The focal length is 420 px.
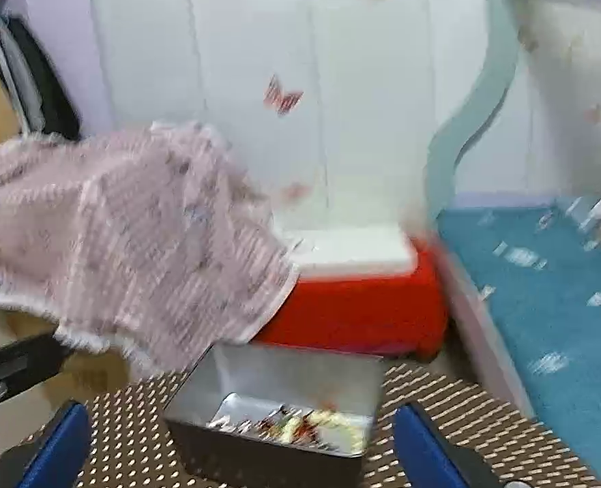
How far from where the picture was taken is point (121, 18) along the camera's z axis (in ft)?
4.14

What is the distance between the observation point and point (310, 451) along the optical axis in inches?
9.00

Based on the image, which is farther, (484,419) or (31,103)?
(31,103)

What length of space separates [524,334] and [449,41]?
100.0 cm

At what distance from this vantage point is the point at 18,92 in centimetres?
103.5

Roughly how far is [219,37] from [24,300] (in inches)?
40.96

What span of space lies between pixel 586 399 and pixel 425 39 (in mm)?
1180

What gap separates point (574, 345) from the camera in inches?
30.39

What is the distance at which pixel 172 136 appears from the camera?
1132 millimetres

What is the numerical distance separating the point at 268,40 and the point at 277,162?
0.44m

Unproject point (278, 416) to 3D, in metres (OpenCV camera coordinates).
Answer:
(-0.016, 0.140, 0.325)

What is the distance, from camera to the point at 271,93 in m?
1.39

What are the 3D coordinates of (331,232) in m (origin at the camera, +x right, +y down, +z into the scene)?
(0.114, -0.044, 1.528)

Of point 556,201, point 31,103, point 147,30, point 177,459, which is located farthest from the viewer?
point 556,201

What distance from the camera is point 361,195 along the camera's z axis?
152.8cm

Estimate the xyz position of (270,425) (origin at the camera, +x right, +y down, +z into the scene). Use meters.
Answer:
(-0.022, 0.147, 0.319)

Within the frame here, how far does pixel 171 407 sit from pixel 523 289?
998 millimetres

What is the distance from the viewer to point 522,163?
142.4 cm

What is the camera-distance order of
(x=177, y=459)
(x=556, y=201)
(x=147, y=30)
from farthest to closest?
(x=556, y=201) > (x=147, y=30) > (x=177, y=459)

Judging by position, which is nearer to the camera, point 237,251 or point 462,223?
point 237,251

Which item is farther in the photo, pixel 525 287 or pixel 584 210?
pixel 584 210

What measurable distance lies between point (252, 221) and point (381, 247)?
43.2 centimetres

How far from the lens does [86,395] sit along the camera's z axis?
1.01m
